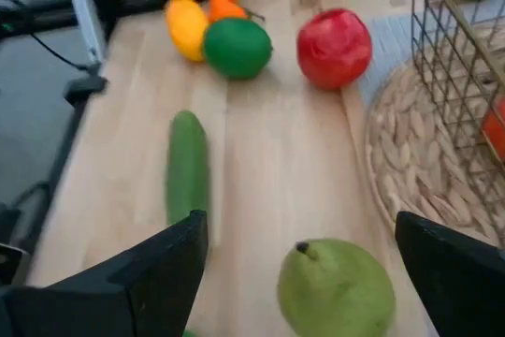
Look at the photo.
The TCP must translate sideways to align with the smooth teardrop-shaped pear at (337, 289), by 0.9 in right.
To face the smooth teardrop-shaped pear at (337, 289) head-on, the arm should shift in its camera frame down.
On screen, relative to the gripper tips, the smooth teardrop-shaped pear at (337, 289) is lower.
